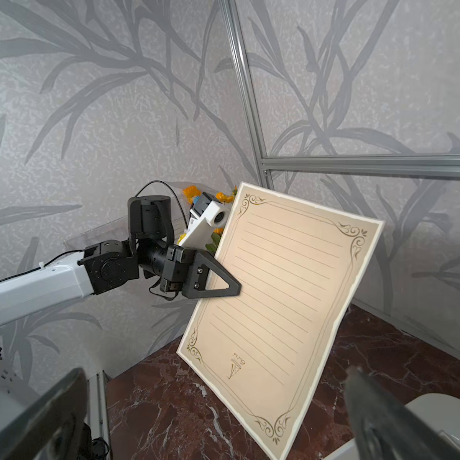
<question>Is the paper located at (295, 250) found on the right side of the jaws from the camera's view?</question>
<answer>Yes.</answer>
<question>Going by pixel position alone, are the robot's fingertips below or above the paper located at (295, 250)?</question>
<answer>Below.</answer>
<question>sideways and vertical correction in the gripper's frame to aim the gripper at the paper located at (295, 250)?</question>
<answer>3.7 inches to the right, then 2.7 inches down.</answer>
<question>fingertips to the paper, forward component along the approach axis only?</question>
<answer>Approx. 8.1 inches.</answer>
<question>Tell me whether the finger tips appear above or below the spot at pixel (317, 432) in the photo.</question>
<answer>Above.</answer>
